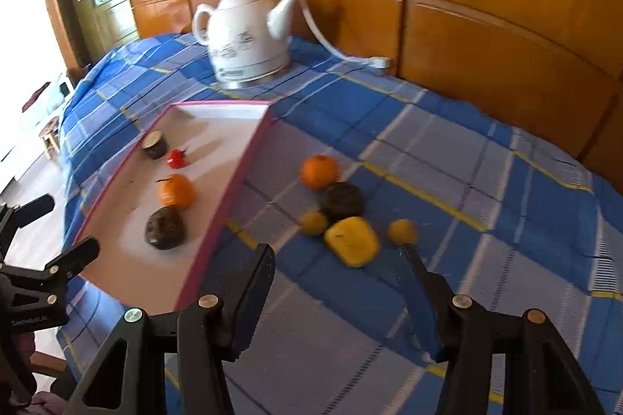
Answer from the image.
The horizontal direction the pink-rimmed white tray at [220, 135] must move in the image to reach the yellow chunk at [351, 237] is right.
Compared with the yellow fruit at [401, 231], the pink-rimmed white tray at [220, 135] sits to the left in the photo.
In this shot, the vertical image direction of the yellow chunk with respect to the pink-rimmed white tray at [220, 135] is down.
